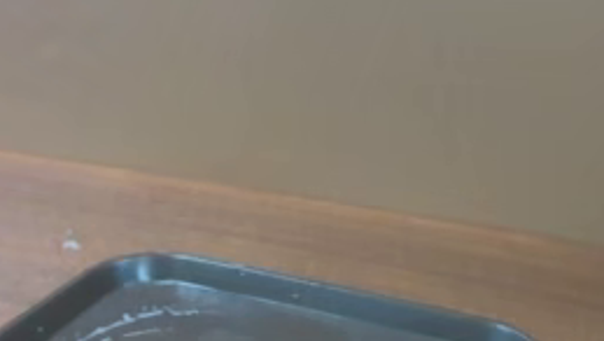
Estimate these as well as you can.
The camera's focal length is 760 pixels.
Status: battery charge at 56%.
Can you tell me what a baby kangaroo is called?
A baby kangaroo is called a joey.
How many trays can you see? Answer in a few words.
Just one tray.
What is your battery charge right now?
My battery charge is at 56%.
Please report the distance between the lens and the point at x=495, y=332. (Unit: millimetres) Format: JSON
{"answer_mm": 435}
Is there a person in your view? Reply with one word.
No
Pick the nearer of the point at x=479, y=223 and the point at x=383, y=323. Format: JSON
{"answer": "point at x=383, y=323"}
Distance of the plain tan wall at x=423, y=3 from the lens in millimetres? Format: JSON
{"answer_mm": 567}
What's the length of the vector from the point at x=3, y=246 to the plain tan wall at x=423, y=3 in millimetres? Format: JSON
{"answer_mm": 346}
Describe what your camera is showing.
A dark tray with a raised rim and some pale marks on it sits on a brown wooden surface, with a plain greyish-tan area behind.
